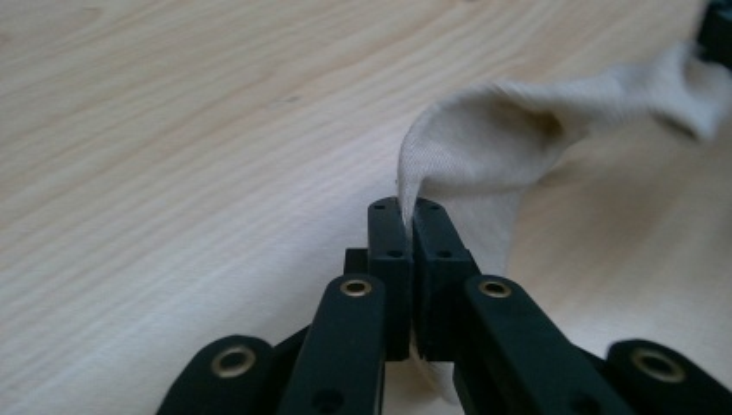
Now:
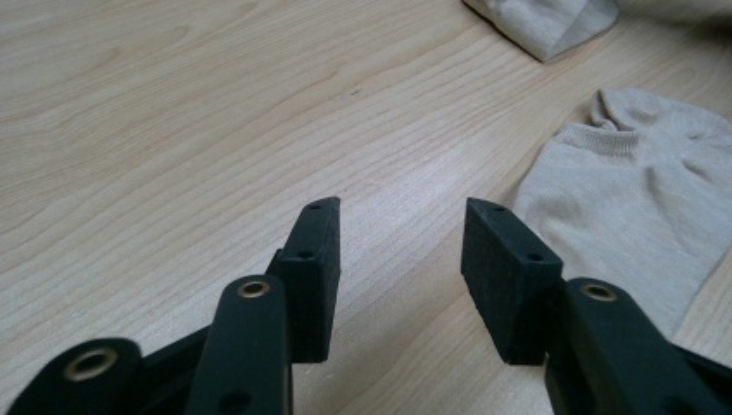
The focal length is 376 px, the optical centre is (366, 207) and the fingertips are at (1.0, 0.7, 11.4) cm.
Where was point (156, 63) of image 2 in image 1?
[53, 55]
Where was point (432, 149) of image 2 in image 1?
[376, 172]
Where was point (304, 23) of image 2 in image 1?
[241, 9]
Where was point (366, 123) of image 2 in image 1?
[302, 138]
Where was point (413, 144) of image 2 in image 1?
[354, 166]
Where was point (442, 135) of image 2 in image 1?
[389, 155]
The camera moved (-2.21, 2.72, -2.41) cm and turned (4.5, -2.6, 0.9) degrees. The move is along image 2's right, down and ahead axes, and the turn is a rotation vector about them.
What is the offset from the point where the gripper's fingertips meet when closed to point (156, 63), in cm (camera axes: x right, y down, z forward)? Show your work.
In image 1: (53, 55)
Lens distortion: small
With the camera's turn undone = (53, 55) rotated by (-4.5, 2.6, -0.9) degrees = (87, 97)
Parallax in x = 87 - 156 = -69 px
Pixels from centre = 87 - 366 = -279 px
Depth = (focal length * move right - pixels from centre * move ahead) / parallax = (376 * (-2.21) - (-279) * (-2.41)) / (-69) = (-830.96 - 672.39) / (-69) = -1503.35 / (-69) = 21.8 cm
Right of the camera = (x - centre x) * depth / focal length = (156 - 366) * 21.8 / 376 = -12.2 cm
Down from the camera = (y - centre y) * depth / focal length = (63 - 207) * 21.8 / 376 = -8.3 cm
From the fingertips = (right, down, depth) - fingertips = (-12.2, -8.3, 21.8) - (1.0, 0.7, 11.4) = (-13.2, -9.0, 10.4) cm
Is that point where the fingertips would close? no
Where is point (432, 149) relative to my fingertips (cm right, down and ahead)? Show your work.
In image 1: (376, 172)
Lens distortion: small
With the camera's turn undone = (376, 172) rotated by (-4.5, 2.6, -0.9) degrees = (393, 201)
Parallax in y = 201 - 149 = 52 px
Pixels from centre = 201 - 207 = -6 px
Depth = (focal length * move down - pixels from centre * move ahead) / parallax = (376 * 2.72 - (-6) * (-2.41)) / 52 = (1022.72 - 14.46) / 52 = 1008.26 / 52 = 19.4 cm
Right of the camera = (x - centre x) * depth / focal length = (432 - 366) * 19.4 / 376 = 3.4 cm
Down from the camera = (y - centre y) * depth / focal length = (149 - 207) * 19.4 / 376 = -3.0 cm
From the fingertips = (right, down, depth) - fingertips = (3.4, -3.0, 19.4) - (1.0, 0.7, 11.4) = (2.4, -3.7, 8.0) cm
Is that point where the fingertips would close? no
